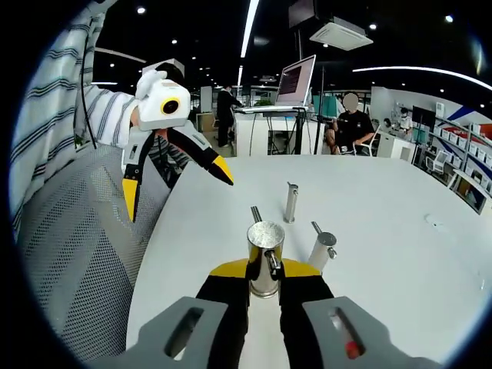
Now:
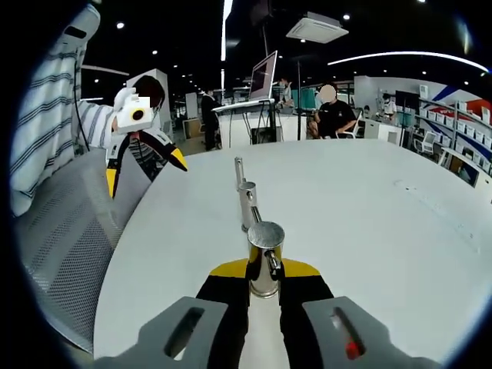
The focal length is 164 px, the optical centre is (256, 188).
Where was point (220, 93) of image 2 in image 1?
[235, 89]
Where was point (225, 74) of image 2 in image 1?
[243, 71]
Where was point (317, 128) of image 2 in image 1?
[334, 137]
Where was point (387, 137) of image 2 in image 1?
[400, 153]
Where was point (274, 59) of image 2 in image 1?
[312, 64]
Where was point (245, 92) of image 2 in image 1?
[261, 91]
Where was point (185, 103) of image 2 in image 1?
[200, 96]
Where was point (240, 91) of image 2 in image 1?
[256, 89]
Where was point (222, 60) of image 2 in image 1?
[242, 56]
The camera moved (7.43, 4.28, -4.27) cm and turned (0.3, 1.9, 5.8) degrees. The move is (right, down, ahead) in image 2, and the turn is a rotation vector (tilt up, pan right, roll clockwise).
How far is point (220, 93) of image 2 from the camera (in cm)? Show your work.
Match in image 1: (235, 89)
Lens distortion: too large to triangulate
Depth ≈ 453.9 cm
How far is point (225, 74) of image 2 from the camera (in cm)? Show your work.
Match in image 1: (243, 71)
Lens distortion: too large to triangulate
Depth ≈ 425.2 cm
